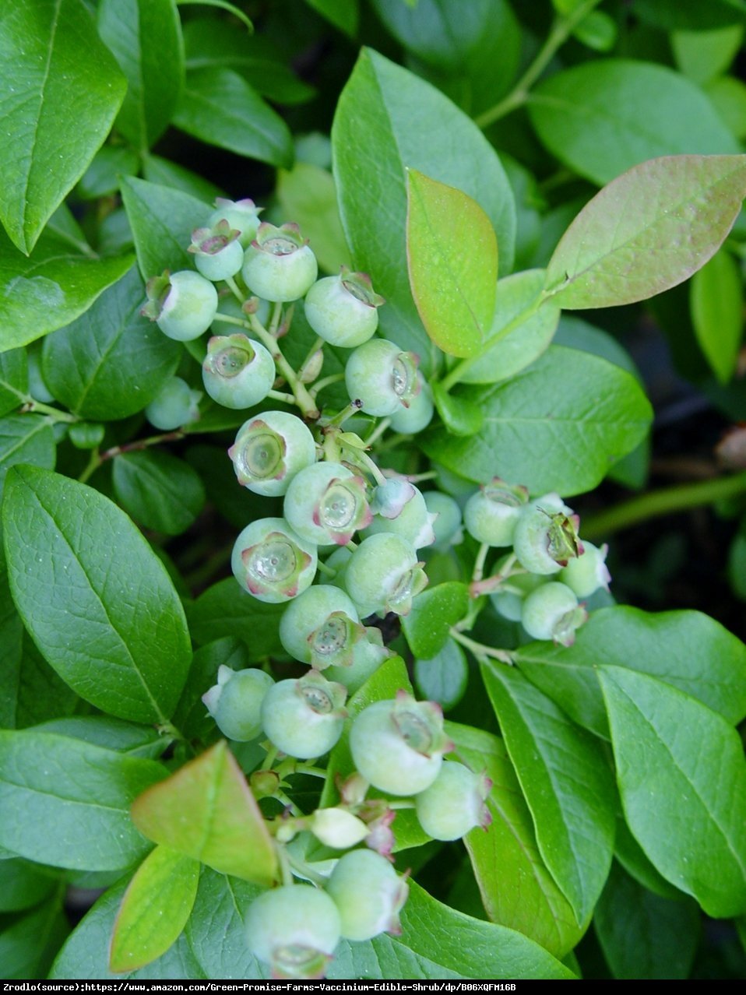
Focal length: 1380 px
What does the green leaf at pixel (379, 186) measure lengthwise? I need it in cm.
4.4
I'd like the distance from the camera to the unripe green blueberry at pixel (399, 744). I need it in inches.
5.8
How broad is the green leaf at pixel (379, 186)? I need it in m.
0.023
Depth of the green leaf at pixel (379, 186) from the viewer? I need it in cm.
19.2
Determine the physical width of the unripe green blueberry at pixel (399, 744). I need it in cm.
1.1
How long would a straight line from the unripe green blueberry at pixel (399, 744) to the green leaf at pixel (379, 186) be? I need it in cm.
8.3
